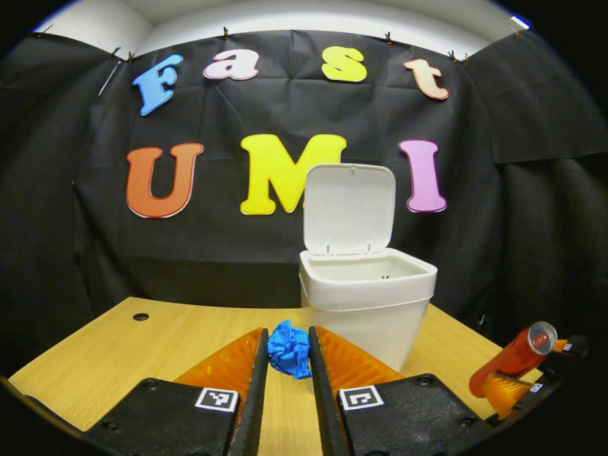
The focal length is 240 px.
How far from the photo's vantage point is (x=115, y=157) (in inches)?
23.47

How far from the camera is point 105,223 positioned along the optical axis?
592mm

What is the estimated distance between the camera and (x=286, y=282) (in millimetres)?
711

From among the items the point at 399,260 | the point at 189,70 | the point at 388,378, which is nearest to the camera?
the point at 388,378

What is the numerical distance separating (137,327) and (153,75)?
41.20 inches

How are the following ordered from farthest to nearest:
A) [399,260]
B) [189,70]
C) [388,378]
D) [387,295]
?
1. [189,70]
2. [399,260]
3. [387,295]
4. [388,378]

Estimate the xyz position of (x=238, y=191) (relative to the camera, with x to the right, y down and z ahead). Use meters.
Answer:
(-0.205, -0.131, 0.704)

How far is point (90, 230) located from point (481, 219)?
1.421 metres

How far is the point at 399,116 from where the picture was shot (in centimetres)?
73.6

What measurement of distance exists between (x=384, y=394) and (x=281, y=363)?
2.79 inches

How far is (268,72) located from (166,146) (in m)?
0.483

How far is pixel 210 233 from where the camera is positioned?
2.243ft

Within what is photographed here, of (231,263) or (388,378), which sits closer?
(388,378)

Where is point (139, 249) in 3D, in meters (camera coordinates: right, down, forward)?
(-0.548, 0.080, 0.639)

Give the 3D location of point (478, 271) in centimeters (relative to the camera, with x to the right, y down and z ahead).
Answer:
(67.6, 18.3, 70.1)

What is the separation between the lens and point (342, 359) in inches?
3.79

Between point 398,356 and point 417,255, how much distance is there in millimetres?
551

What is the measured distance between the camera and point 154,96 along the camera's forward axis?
621 millimetres

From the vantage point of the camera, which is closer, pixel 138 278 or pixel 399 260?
pixel 399 260

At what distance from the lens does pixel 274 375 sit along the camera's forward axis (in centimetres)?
37.3

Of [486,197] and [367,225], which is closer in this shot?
[367,225]

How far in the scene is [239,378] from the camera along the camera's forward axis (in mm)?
78

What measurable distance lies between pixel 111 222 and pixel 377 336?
85.0 cm
